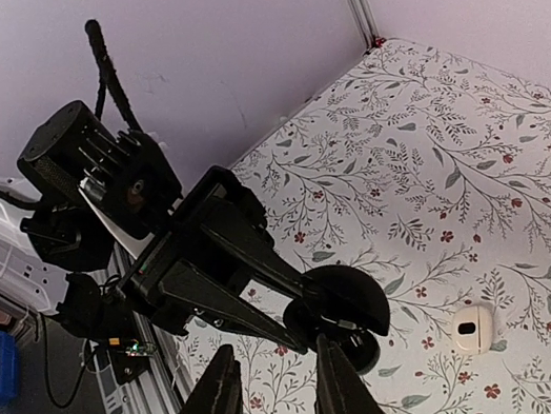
Looking down the gripper's axis, the fingertips are behind the floral cloth near <437, 173> by 365 mm.
In this image, the floral cloth near <437, 173> sits on the gripper's right.
